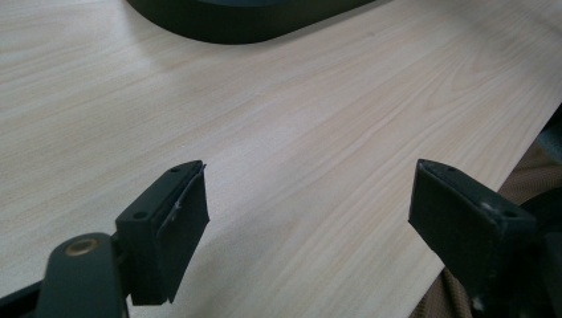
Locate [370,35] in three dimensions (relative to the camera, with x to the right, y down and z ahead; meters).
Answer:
(0.076, -0.105, 0.243)

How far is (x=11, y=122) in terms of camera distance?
0.463 ft

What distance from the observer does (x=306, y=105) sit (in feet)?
0.62

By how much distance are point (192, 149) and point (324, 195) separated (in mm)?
77

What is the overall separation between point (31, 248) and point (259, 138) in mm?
116

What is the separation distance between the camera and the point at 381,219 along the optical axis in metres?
0.16

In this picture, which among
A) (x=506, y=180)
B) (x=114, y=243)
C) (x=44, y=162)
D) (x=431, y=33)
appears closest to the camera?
(x=114, y=243)

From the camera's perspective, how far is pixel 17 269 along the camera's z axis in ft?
0.38

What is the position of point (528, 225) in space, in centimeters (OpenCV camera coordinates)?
(5.4, 1.5, 6.3)

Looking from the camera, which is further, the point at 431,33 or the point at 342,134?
the point at 431,33

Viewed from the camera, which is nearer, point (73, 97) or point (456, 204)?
point (456, 204)

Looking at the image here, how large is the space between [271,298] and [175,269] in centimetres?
7.0

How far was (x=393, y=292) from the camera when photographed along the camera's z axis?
14.5 cm

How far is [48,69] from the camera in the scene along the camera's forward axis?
159mm

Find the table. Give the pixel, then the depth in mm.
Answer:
(317, 119), 186 mm

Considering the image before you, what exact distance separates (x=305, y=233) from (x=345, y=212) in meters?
0.03

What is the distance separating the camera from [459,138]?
208mm

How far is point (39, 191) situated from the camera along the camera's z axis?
13.0 cm
